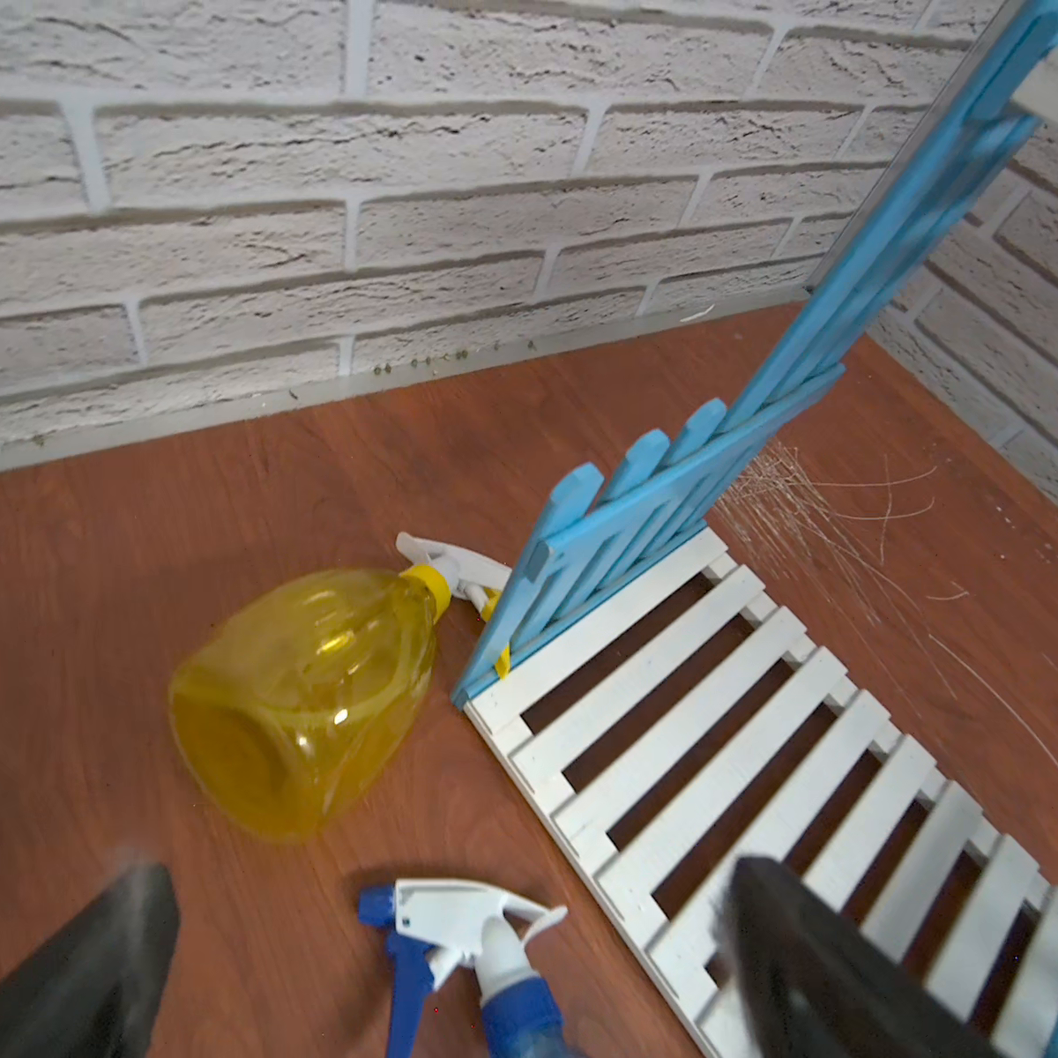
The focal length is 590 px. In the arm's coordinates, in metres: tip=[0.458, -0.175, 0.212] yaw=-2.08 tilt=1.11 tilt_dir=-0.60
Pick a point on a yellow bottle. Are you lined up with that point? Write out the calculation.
Yellow bottle: pixel (296, 699)
Going straight down, the gripper lands at: (372, 962)
Gap right in the picture ≈ -0.040 m
Gap up in the picture ≈ 0.074 m
Picture right, in the arm's axes = (cos(yaw), sin(yaw)) = (cos(-2.08), sin(-2.08)) = (-0.487, -0.873)
Picture up, in the arm's axes = (-sin(yaw), cos(yaw)) = (0.873, -0.487)
Move = gap right · picture right + gap up · picture up = -0.040 · (-0.487, -0.873) + 0.074 · (0.873, -0.487) = (0.084, -0.001) m
New position = tip + move = (0.458, -0.175) + (0.084, -0.001) = (0.542, -0.176) m
Length of the move = √(0.084² + (-0.001)²) = 0.084 m
Lined up (within 0.02 m)? 0.084 ≥ 0.02, so no
